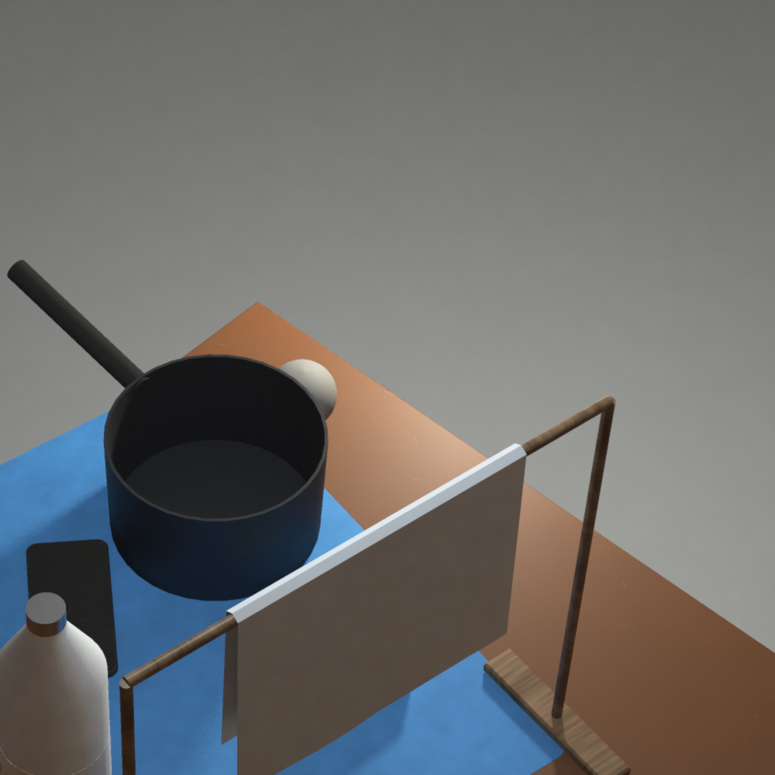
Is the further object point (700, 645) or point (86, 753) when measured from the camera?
point (700, 645)

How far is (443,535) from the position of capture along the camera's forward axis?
1.96 m

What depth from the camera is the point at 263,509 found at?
8.055 feet

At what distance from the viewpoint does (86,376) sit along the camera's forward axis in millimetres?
3417

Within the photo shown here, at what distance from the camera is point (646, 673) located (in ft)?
7.73

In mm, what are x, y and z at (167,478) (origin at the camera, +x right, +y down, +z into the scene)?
(-205, 85, 2475)

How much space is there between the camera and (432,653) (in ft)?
6.74

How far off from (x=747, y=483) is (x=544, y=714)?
110.8 centimetres

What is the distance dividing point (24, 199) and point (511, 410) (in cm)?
74.9

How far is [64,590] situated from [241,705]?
495 mm

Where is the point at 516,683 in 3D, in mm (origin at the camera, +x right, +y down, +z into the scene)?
(113, 259, 2325)

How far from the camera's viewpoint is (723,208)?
369.8 cm

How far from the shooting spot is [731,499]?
3332mm

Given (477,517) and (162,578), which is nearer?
(477,517)

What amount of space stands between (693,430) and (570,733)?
1168 millimetres

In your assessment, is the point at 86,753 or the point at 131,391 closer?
the point at 86,753

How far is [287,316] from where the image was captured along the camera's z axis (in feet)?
11.52
